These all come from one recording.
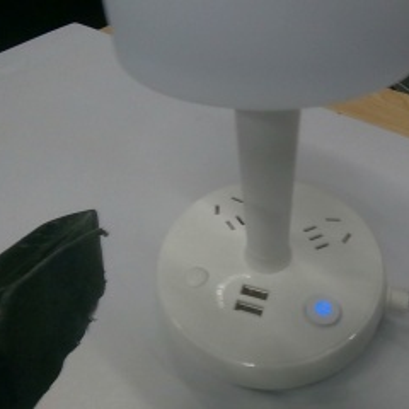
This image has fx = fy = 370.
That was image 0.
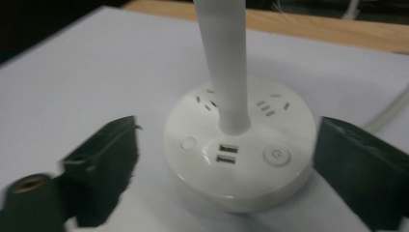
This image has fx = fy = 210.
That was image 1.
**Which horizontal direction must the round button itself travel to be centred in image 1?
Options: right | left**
left

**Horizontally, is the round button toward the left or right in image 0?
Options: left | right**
right

